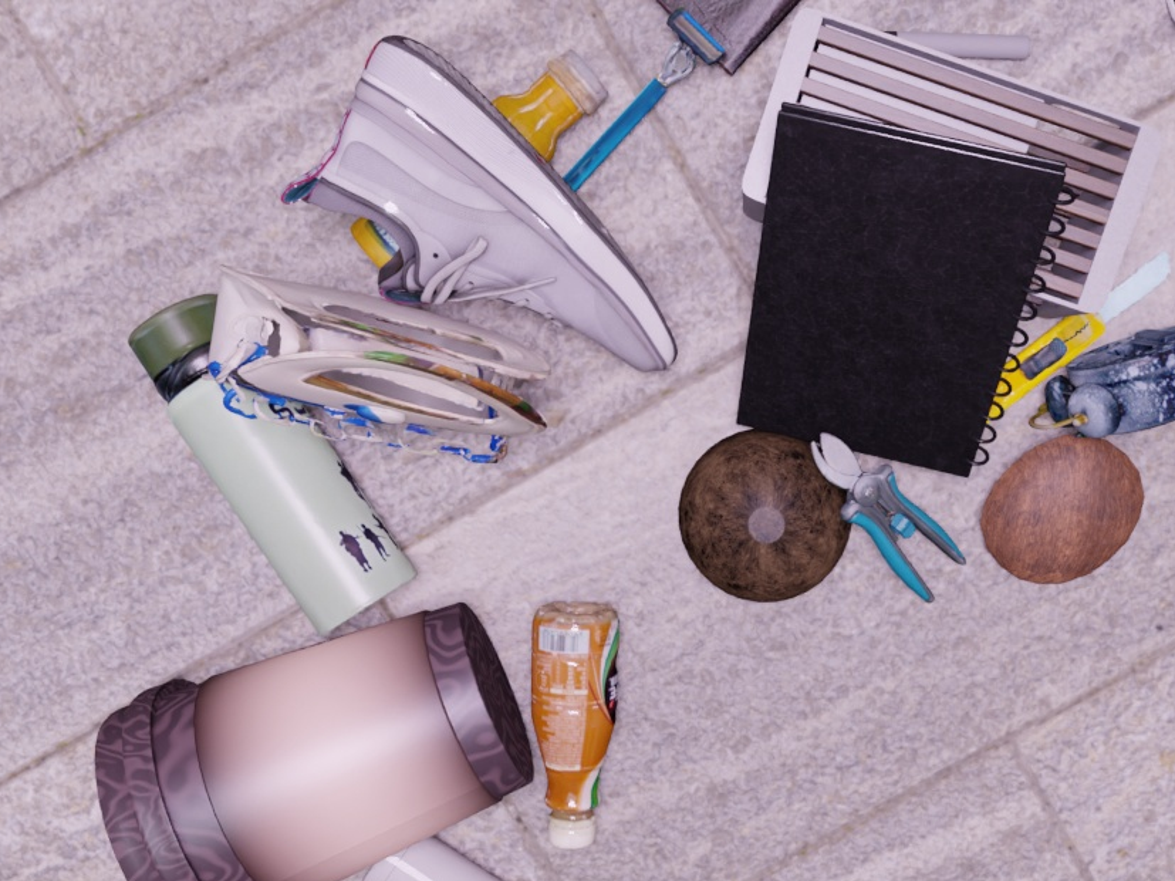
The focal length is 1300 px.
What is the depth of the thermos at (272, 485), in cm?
86.3
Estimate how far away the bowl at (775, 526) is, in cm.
87.9
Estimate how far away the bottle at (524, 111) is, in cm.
85.0
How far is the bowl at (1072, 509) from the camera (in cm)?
88.3
